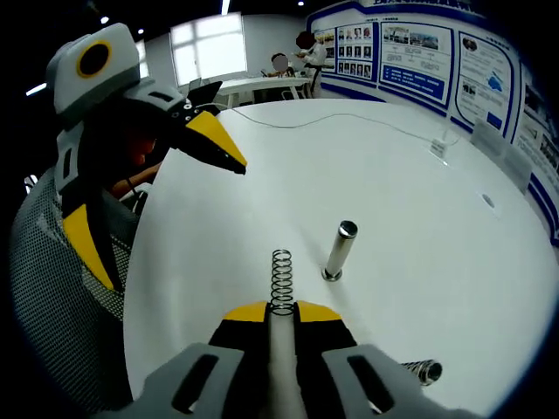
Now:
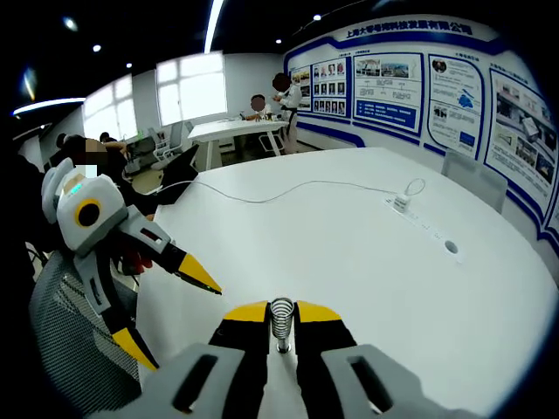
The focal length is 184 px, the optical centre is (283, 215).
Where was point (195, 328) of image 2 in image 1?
[203, 251]
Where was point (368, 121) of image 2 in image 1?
[394, 87]
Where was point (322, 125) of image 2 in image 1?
[346, 86]
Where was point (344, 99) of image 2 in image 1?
[370, 62]
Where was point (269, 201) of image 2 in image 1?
[300, 128]
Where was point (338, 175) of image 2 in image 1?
[371, 118]
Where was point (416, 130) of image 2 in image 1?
[443, 102]
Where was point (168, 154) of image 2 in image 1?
hidden
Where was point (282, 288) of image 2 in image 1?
[323, 202]
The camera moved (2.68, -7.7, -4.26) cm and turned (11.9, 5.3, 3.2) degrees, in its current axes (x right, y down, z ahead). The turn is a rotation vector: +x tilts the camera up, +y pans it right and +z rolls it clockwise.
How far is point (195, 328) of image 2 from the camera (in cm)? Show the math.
Match in image 1: (203, 251)
Lens distortion: too large to triangulate
Estimated depth ≈ 18.6 cm
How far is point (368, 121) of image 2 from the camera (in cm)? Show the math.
Match in image 1: (394, 87)
Lens distortion: too large to triangulate
Estimated depth ≈ 221.4 cm
